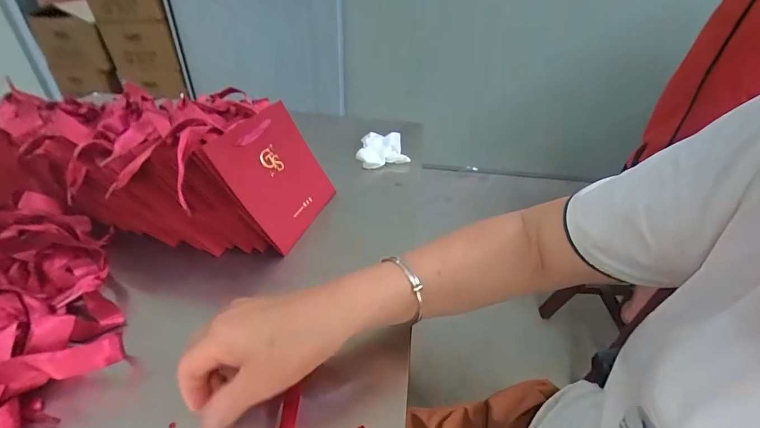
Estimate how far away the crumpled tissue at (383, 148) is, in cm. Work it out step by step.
Endpoints: (355, 158), (409, 158)
Real size: about 8.8 cm
Apparent size = 409 - 355 = 54 px
Focal length: about 360 px
Distance from the camera = focal length * real size / apparent size = 360 * 8.8 / 54 = 58.7 cm
